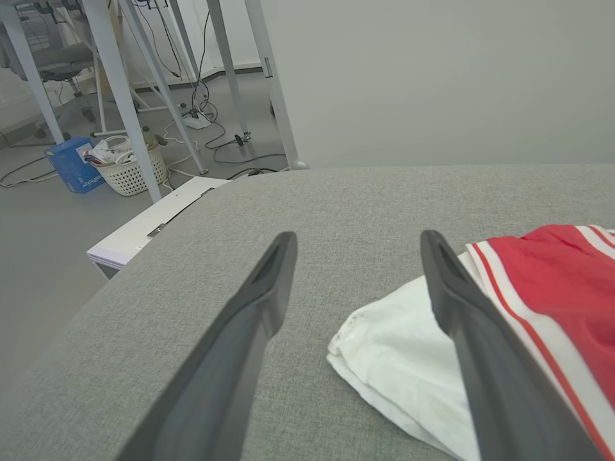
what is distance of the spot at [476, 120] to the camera That's 49.8 centimetres.
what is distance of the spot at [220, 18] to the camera That's 122.0 centimetres.
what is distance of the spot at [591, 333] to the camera That's 12.8 centimetres.
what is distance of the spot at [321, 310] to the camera That's 21.6 centimetres.
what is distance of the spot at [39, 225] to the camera That's 128.4 centimetres.
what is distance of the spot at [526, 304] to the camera That's 17.1 centimetres.
